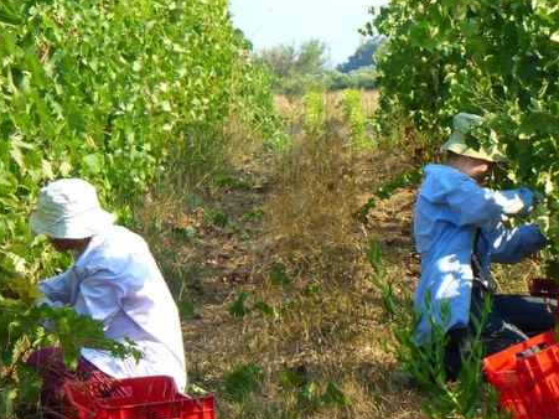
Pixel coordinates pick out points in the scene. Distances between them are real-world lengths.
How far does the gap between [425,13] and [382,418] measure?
1022 centimetres

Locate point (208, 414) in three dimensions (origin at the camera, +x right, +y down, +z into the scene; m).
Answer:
(-0.25, 0.72, 9.29)

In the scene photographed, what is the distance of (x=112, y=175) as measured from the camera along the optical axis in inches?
624

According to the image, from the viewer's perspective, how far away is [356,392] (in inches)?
440

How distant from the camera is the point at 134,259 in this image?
1057cm

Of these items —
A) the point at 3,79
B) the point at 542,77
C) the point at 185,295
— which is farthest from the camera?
the point at 185,295

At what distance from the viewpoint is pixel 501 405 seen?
8930 mm

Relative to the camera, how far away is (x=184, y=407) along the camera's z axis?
30.5 ft

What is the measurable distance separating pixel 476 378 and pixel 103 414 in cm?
358

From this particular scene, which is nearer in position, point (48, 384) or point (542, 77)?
point (542, 77)

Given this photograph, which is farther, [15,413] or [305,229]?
[305,229]

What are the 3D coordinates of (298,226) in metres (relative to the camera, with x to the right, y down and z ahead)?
(0.13, 0.12, 18.52)

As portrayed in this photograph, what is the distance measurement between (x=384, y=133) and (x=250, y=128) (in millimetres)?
6813

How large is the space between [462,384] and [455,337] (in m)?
5.82

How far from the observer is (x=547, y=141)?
343 inches

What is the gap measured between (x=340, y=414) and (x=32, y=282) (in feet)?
6.66

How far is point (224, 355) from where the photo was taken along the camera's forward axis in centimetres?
1368

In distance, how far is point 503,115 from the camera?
1009 centimetres

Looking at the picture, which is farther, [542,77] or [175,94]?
[175,94]

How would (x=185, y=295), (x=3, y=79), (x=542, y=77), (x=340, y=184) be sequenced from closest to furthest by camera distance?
(x=542, y=77) → (x=3, y=79) → (x=185, y=295) → (x=340, y=184)

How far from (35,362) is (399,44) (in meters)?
12.4

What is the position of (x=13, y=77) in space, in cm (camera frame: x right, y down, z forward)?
(-100, -50, 993)

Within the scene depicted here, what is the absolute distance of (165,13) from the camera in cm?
2287
